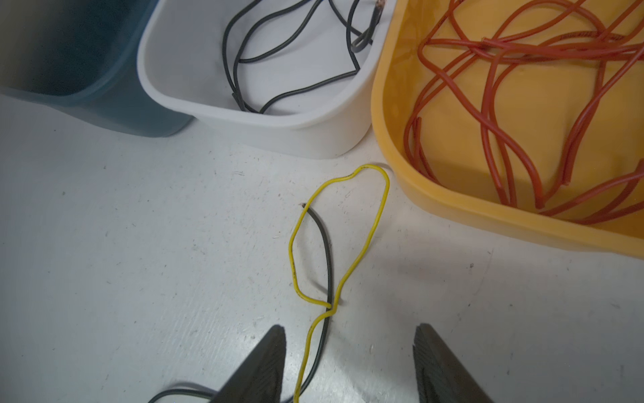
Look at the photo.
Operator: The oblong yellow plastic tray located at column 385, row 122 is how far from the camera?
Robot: 110 mm
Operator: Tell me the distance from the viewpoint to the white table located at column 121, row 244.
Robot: 217 mm
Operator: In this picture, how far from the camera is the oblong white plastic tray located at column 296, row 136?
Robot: 140 mm
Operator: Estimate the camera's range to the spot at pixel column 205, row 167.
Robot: 215 mm
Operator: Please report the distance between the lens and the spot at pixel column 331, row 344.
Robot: 151 mm
